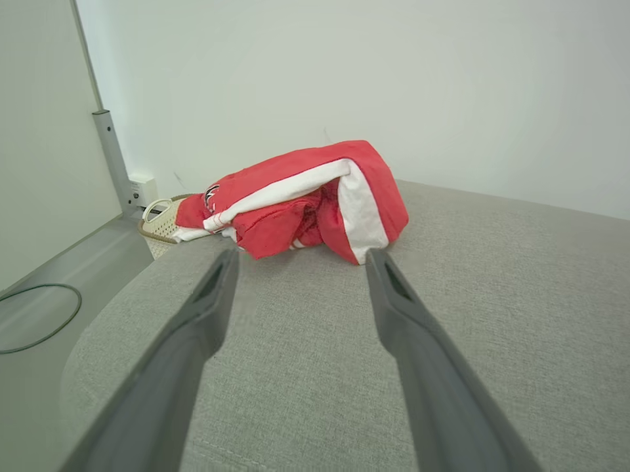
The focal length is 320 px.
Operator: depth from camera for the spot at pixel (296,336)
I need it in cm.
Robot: Around 26.4 cm.
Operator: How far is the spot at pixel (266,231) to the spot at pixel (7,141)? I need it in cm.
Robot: Just about 68.2 cm.
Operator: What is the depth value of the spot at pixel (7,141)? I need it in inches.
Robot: Around 23.0 in.
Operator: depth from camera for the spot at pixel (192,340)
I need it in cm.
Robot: It's roughly 7.4 cm from the lens.
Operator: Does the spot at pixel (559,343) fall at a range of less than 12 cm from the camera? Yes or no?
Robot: no
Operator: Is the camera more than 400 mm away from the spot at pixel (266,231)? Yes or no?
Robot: no
